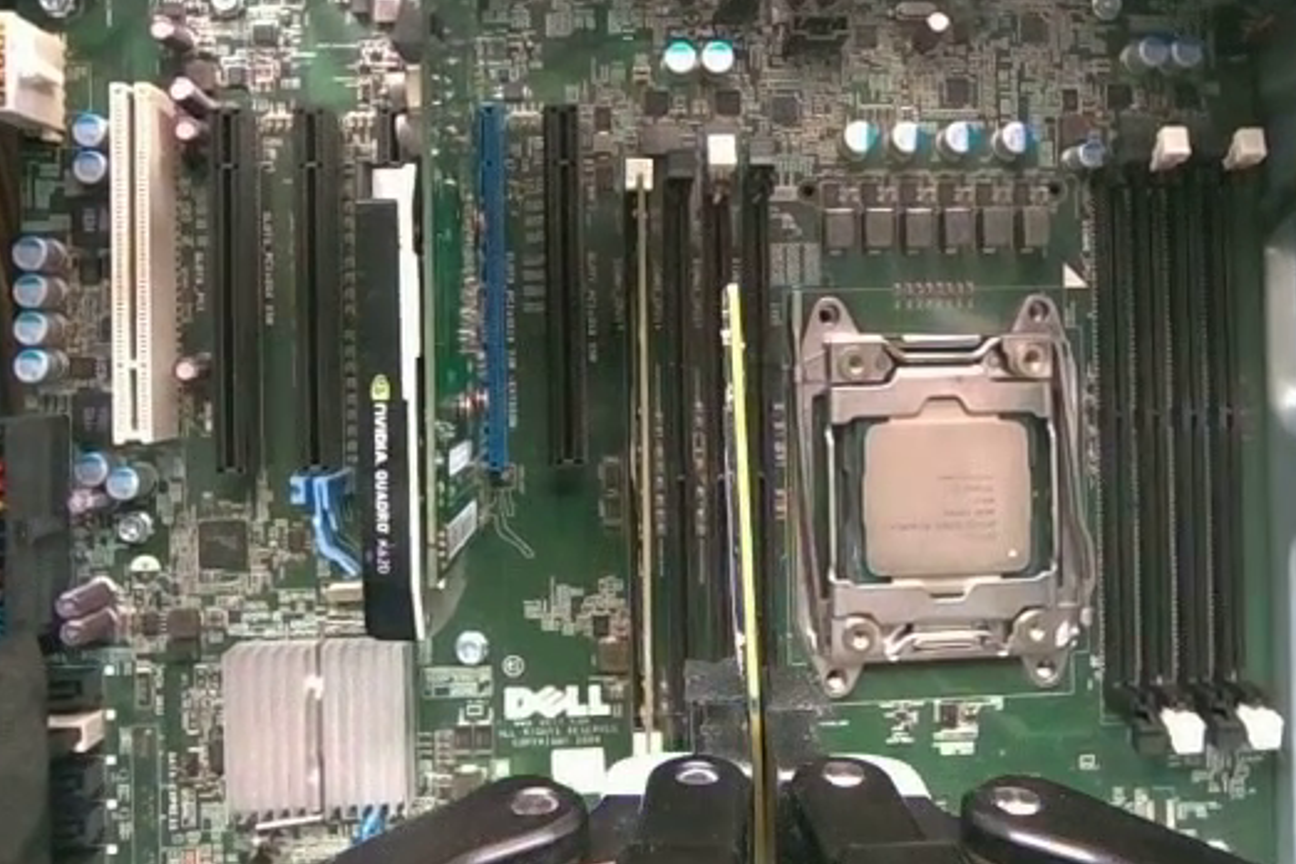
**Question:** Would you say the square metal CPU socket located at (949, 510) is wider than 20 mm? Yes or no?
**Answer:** yes

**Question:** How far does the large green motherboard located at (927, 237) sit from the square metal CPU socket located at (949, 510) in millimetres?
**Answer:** 70 mm

